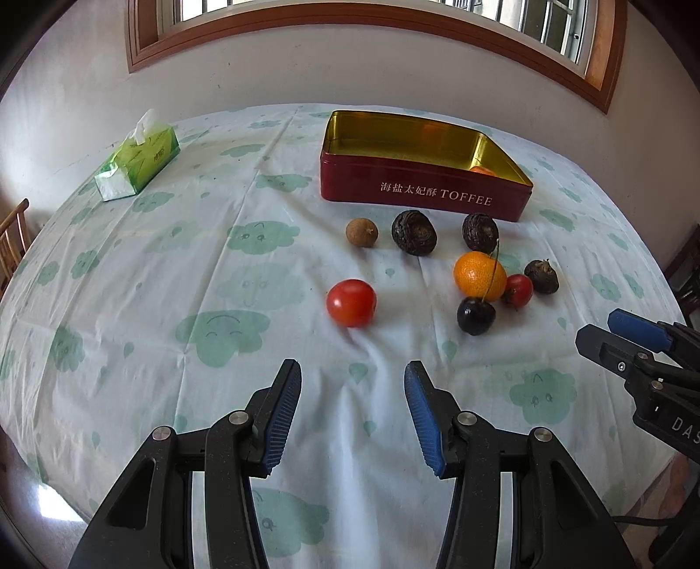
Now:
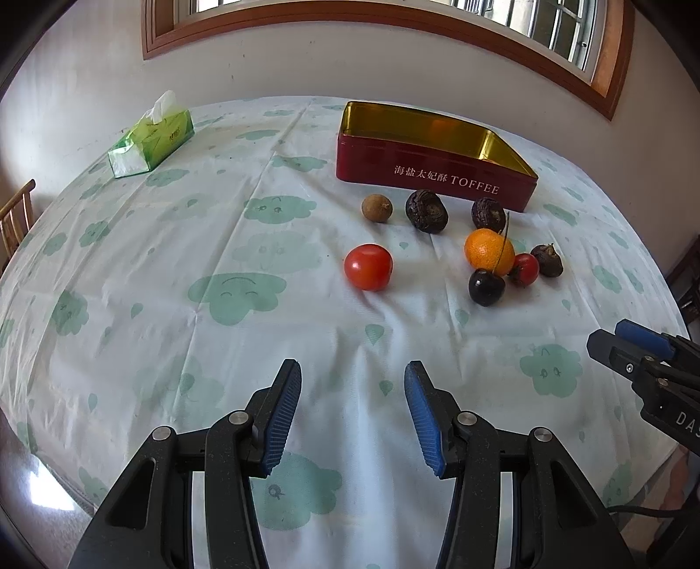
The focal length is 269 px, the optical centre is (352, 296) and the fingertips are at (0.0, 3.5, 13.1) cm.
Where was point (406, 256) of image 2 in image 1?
[392, 285]
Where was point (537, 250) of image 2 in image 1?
[532, 267]
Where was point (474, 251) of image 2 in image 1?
[464, 278]
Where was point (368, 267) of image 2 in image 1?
[350, 305]
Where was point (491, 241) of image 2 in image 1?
[481, 267]
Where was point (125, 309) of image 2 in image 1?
[118, 348]
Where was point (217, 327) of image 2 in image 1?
[204, 368]
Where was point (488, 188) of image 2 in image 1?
[480, 200]
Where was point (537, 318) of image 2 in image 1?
[530, 342]
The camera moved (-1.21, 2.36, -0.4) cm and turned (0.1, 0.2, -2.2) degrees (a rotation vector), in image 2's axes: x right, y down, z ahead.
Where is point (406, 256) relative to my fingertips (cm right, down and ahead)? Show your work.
Match in image 1: (392, 285)
Lens distortion: small
Without the rotation = (392, 285) rotated by (-0.1, -0.2, 2.2) degrees = (391, 287)
Parallax in y = 287 − 256 = 31 px
Pixels from centre = 287 − 296 = -9 px
Depth = (focal length × move down − pixels from centre × move ahead) / parallax = (269 × 2.36 − (-9) × (-0.4)) / 31 = (634.84 − 3.6) / 31 = 631.24 / 31 = 20.4 cm
Right of the camera = (x − centre x) × depth / focal length = (406 − 352) × 20.4 / 269 = 4.1 cm
Down from the camera = (y − centre y) × depth / focal length = (256 − 296) × 20.4 / 269 = -3.0 cm
Offset = (right, down, depth) − fingertips = (4.1, -3.0, 20.4) − (0.0, 3.5, 13.1) = (4.1, -6.5, 7.3) cm
Between the fingers? no
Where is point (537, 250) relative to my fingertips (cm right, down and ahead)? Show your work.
Match in image 1: (532, 267)
Lens distortion: too large to triangulate
Depth ≈ 20.9 cm
Right of the camera ≈ 17.6 cm
Down from the camera ≈ -4.3 cm
Offset = (right, down, depth) − fingertips = (17.6, -4.3, 20.9) − (0.0, 3.5, 13.1) = (17.6, -7.8, 7.8) cm
Between the fingers? no
